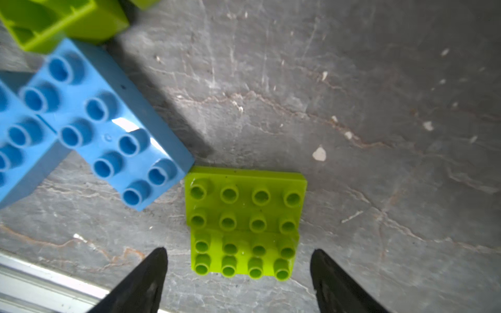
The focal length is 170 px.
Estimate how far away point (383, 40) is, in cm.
7.8
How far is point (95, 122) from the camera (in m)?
0.067
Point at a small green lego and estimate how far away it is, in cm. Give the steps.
Position in the image: (244, 205)
Edges: (186, 220), (297, 227)
Span in pixels = sqrt((297 - 186)**2 + (227 - 220)**2) = 111 px
Real span ~ 5.9 cm
Depth = focal length * real span / span in pixels = 170 * 5.9 / 111 = 9.0 cm
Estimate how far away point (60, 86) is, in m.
0.067
